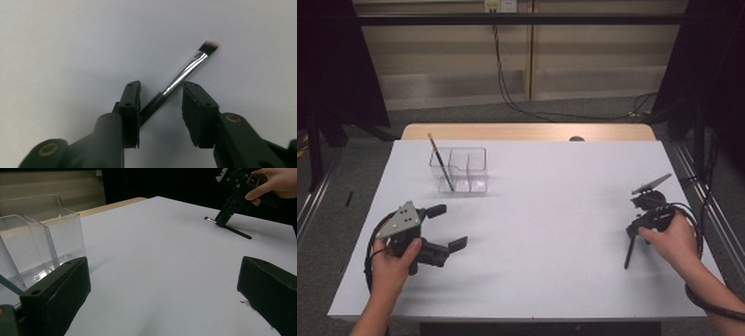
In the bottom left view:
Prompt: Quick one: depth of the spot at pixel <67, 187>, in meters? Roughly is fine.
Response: 1.49 meters

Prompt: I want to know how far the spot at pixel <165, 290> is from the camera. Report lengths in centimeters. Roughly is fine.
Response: 21 centimeters

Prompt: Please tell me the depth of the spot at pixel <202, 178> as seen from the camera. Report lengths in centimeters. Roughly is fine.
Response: 109 centimeters

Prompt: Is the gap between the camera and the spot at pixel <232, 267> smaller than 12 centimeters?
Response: No

